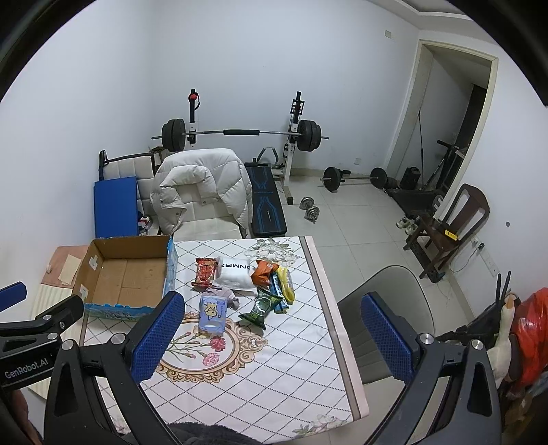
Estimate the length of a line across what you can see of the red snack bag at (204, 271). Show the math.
Physical size ≈ 11.5 cm
Opposite edges: (201, 291), (207, 257)
Size in the image = sqrt((207 - 201)^2 + (291 - 257)^2) = 35 px
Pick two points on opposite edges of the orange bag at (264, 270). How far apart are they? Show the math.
Physical size ≈ 8.6 cm
Opposite edges: (259, 285), (268, 261)
Size in the image = sqrt((268 - 259)^2 + (285 - 261)^2) = 26 px
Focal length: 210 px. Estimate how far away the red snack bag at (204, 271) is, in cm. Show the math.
Depth = focal length * physical size / size in the image = 210 * 11.5 / 35 = 69.0 cm
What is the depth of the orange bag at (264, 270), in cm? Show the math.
Depth = focal length * physical size / size in the image = 210 * 8.6 / 26 = 69.5 cm
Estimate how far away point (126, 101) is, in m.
1.170
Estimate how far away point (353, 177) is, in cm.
284.5
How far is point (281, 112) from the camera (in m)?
2.092
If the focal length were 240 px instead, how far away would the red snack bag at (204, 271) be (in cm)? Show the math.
Depth = focal length * physical size / size in the image = 240 * 11.5 / 35 = 78.9 cm
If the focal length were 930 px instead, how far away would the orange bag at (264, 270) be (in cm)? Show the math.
Depth = focal length * physical size / size in the image = 930 * 8.6 / 26 = 307.6 cm
